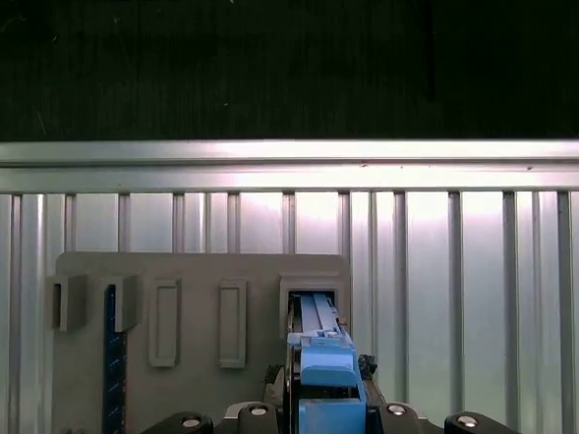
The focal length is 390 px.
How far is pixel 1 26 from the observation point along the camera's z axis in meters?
1.116

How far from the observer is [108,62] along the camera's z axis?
3.635 feet

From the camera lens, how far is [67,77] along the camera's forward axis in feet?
3.643

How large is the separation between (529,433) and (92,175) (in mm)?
364

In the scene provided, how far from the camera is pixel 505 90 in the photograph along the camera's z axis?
42.89 inches

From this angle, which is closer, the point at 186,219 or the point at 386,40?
the point at 186,219

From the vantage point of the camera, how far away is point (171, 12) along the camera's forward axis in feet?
3.630

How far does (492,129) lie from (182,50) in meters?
0.906

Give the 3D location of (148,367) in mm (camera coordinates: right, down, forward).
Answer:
(-97, 104, 268)

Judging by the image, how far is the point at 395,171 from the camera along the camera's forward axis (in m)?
0.279

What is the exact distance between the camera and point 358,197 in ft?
0.915

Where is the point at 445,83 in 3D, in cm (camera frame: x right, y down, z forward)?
(44.3, -37.7, 109.0)

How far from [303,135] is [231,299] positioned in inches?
34.60

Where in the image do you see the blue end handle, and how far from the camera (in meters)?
[326, 374], 0.118 meters

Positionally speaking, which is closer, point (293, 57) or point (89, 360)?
point (89, 360)

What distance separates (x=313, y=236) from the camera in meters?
0.278

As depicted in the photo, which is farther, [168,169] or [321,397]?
[168,169]

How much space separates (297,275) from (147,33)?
109.1 centimetres
